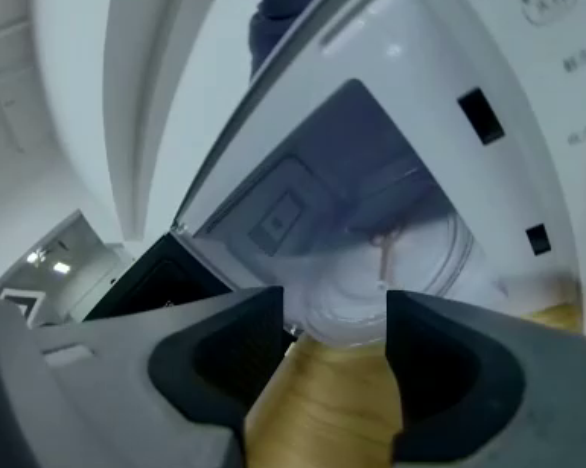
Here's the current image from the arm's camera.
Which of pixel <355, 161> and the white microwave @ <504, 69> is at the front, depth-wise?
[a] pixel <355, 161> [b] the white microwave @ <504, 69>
b
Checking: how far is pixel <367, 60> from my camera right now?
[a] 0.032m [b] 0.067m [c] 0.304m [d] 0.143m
b
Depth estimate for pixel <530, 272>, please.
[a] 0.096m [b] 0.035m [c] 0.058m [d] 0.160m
a
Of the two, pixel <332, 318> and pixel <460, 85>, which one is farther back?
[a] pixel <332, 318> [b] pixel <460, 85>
a
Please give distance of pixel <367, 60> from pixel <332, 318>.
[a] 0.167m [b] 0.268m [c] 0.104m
b
